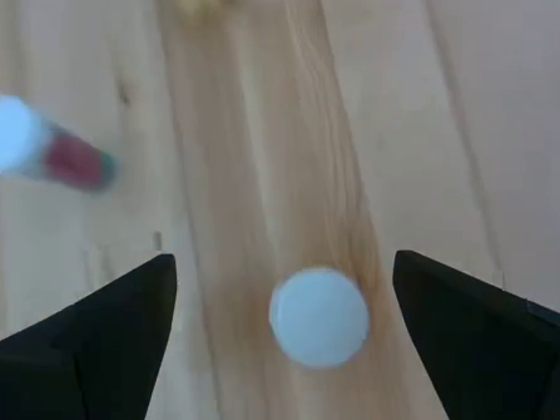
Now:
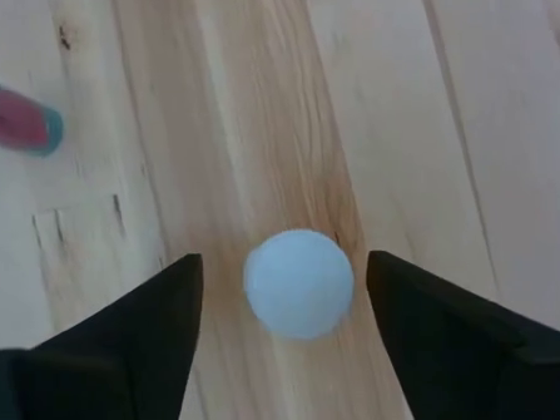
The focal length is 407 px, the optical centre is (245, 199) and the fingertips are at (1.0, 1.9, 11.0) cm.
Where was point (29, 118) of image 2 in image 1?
[89, 163]
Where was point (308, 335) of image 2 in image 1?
[327, 363]
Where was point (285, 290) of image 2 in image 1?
[307, 321]
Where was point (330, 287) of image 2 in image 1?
[347, 321]
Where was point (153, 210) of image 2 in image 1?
[191, 247]
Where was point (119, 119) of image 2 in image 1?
[166, 165]
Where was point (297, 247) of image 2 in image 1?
[317, 282]
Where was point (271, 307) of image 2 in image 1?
[293, 336]
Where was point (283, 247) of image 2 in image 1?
[305, 281]
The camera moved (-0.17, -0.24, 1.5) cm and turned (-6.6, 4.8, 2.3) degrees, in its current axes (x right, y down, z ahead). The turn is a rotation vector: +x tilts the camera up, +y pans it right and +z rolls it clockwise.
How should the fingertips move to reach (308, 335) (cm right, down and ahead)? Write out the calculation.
Same point in image 1: (327, 363)
Lens distortion: small
With the camera's turn undone = (327, 363) rotated by (6.6, -4.8, -2.3) degrees = (295, 306)
Disparity in y = 306 - 335 = -29 px
Pixels from centre = 306 - 199 = 107 px
Depth = (focal length * move down - pixels from centre * move ahead) / disparity = (407 * (-0.24) - 107 * 1.5) / (-29) = (-97.68 - 160.5) / (-29) = -258.18 / (-29) = 8.9 cm
Right of the camera = (x - centre x) * depth / focal length = (308 - 245) * 8.9 / 407 = 1.4 cm
Down from the camera = (y - centre y) * depth / focal length = (335 - 199) * 8.9 / 407 = 3.0 cm
Offset = (right, down, depth) - fingertips = (1.4, 3.0, 8.9) - (1.0, 1.9, 11.0) = (0.4, 1.1, -2.1) cm
If I closed now, would that point be between the fingertips? yes
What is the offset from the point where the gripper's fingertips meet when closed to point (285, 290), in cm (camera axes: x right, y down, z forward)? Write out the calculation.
Same point in image 1: (307, 321)
Lens distortion: small
With the camera's turn undone = (307, 321) rotated by (6.6, -4.8, -2.3) degrees = (275, 269)
Disparity in y = 269 - 290 = -21 px
Pixels from centre = 269 - 199 = 70 px
Depth = (focal length * move down - pixels from centre * move ahead) / disparity = (407 * (-0.24) - 70 * 1.5) / (-21) = (-97.68 - 105) / (-21) = -202.68 / (-21) = 9.7 cm
Right of the camera = (x - centre x) * depth / focal length = (285 - 245) * 9.7 / 407 = 1.0 cm
Down from the camera = (y - centre y) * depth / focal length = (290 - 199) * 9.7 / 407 = 2.2 cm
Offset = (right, down, depth) - fingertips = (1.0, 2.2, 9.7) - (1.0, 1.9, 11.0) = (0.0, 0.3, -1.3) cm
If I closed now, would that point be between the fingertips? yes
